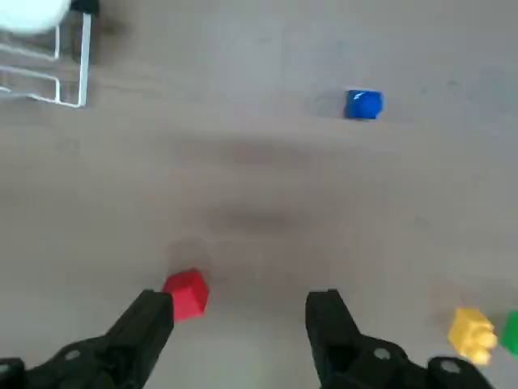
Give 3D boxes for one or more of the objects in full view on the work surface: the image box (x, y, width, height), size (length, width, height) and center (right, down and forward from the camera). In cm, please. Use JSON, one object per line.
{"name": "blue block", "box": [344, 90, 39, 29], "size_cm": [3.2, 2.9, 5.2], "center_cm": [12.4, -10.8, 37.5]}
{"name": "red block", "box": [162, 269, 47, 53], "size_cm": [5.6, 4.8, 5.6], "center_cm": [-10.5, 14.0, 45.1]}

